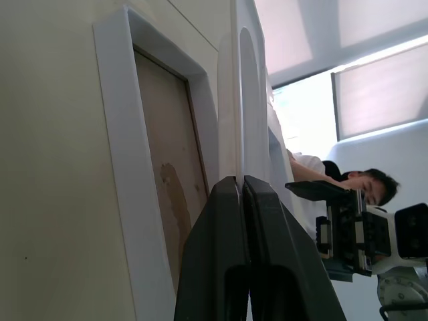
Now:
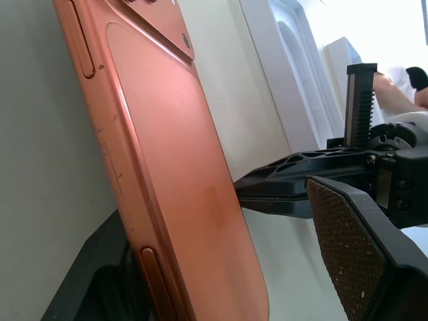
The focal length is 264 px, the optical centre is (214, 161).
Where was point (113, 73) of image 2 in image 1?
out of view
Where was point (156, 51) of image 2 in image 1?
out of view
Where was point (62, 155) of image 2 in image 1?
out of view
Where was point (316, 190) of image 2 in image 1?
on the gripper
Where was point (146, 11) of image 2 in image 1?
out of view
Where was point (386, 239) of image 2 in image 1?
on the gripper
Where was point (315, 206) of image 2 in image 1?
on the gripper
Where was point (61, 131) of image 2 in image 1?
out of view
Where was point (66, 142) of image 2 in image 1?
out of view
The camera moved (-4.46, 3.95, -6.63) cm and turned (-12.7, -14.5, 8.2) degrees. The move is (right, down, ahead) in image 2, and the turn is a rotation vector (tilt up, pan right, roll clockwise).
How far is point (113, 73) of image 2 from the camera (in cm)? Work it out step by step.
Match in image 1: out of view, so can't triangulate
Depth ≈ 6.0 cm
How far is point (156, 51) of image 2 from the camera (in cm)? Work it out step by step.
Match in image 1: out of view, so can't triangulate
Depth ≈ 10.0 cm
